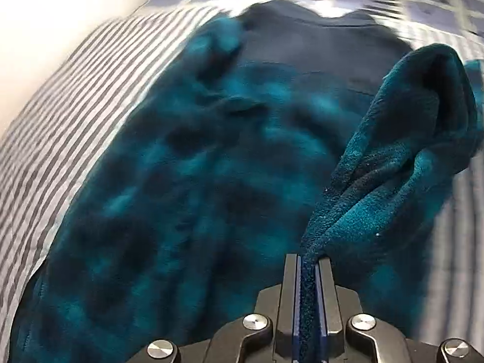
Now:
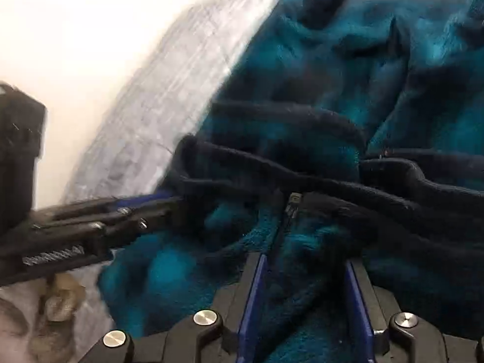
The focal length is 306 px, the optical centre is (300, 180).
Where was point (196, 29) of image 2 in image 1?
[106, 49]
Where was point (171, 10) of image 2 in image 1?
[86, 22]
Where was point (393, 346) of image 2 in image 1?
on the gripper
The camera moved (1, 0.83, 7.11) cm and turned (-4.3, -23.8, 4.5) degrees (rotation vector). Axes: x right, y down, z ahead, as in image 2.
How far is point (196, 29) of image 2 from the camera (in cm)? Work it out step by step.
Match in image 1: (106, 49)
Lens distortion: too large to triangulate
Depth by eye ≈ 47.9 cm
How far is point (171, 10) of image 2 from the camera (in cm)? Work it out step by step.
Match in image 1: (86, 22)
Lens distortion: too large to triangulate
Depth by eye ≈ 55.1 cm
